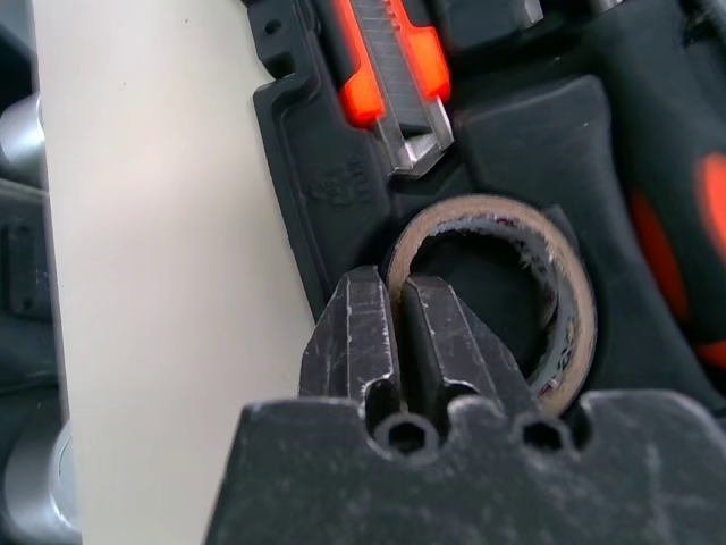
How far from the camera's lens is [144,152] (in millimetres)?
155

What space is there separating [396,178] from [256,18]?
2.33 inches

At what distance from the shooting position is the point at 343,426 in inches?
2.07

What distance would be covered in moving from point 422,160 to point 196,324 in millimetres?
83

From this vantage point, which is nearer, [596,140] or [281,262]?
[596,140]

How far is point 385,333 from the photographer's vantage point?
0.234 ft

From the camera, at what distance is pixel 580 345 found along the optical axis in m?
0.092

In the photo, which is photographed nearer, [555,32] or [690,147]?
[690,147]

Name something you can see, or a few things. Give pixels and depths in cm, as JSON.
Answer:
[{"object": "grey tape roll", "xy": [562, 273], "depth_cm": 9.7}]

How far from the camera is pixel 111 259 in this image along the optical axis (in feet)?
0.485

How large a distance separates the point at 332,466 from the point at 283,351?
0.278 ft

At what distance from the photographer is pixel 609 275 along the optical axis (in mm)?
99

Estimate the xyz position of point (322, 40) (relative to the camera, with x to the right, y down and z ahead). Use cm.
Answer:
(-1.0, -6.2, 12.2)

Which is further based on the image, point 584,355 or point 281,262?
point 281,262

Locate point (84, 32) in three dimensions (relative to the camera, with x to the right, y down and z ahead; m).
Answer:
(-0.107, -0.091, 0.172)

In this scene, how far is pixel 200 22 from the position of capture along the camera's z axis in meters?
0.163

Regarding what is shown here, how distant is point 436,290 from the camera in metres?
0.091

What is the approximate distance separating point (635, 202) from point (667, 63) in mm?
32
